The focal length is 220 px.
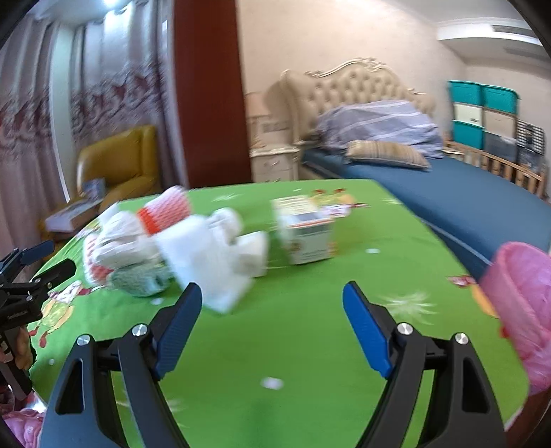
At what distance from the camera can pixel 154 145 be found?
149.7 cm

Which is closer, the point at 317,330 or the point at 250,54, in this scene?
the point at 317,330

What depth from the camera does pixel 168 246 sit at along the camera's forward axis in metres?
0.185

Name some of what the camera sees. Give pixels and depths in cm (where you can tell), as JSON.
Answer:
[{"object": "small carton", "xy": [305, 229], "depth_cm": 23.6}, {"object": "pink bag", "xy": [524, 300]}, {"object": "white paper", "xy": [210, 258], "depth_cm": 20.0}, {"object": "table", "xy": [291, 350], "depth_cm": 16.1}, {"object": "blue bed", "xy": [450, 194], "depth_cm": 75.9}]

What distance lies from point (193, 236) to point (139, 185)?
1298mm

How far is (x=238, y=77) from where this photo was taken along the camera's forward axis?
689 millimetres

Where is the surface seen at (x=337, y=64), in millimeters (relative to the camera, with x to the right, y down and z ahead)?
(645, -1642, 1751)

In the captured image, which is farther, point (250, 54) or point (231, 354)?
point (250, 54)

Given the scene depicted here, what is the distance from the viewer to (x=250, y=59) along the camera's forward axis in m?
1.603

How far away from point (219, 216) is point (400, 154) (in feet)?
4.126

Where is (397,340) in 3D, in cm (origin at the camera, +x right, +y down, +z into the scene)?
(4.7, 4.4, 6.5)

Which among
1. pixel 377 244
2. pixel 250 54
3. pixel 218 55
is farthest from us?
pixel 250 54

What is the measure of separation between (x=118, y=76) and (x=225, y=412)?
230.7cm

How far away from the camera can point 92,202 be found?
3.576 feet

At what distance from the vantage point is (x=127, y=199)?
1.015 meters

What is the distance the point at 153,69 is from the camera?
1.282 metres

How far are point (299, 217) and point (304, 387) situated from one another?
0.180 meters

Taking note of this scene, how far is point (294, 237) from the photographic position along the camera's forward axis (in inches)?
9.40
